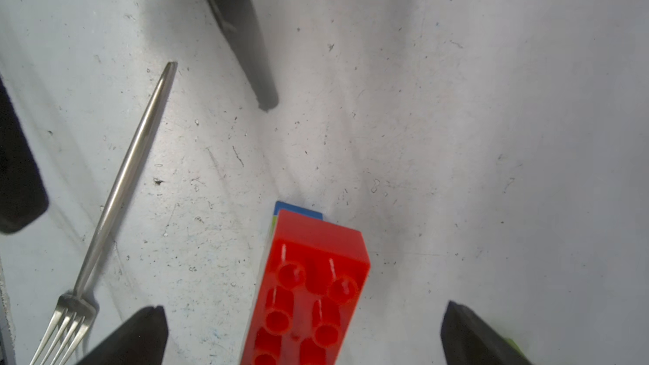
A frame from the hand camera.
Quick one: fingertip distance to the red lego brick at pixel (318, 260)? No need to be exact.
2 cm
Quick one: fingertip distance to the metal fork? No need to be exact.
20 cm
